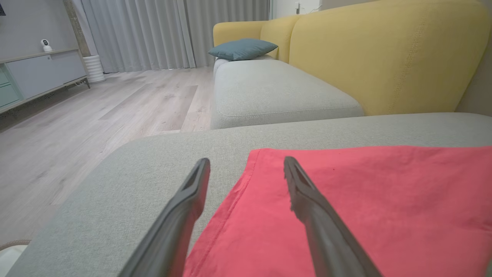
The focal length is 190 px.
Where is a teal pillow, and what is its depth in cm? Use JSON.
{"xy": [243, 49], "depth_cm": 159.4}
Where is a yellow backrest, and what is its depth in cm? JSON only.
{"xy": [392, 49], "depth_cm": 58.9}
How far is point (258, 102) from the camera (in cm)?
67.4
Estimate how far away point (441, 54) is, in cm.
53.0
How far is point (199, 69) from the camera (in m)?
3.37
